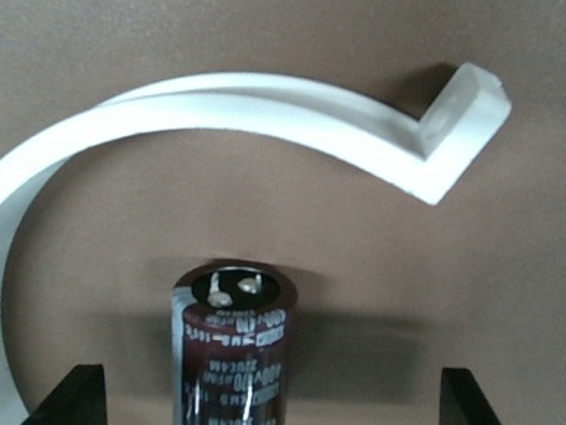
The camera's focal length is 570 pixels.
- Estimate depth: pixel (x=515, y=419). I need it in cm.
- Roughly 16.1 cm
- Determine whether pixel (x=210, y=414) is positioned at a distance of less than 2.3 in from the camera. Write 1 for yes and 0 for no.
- 0
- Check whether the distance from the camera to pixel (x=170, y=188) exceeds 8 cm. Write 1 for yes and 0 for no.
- 1
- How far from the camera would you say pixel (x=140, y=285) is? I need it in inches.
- Roughly 6.3 in
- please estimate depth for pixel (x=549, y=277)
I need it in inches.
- Roughly 5.7 in
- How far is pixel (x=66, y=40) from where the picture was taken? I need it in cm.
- Roughly 13.6 cm
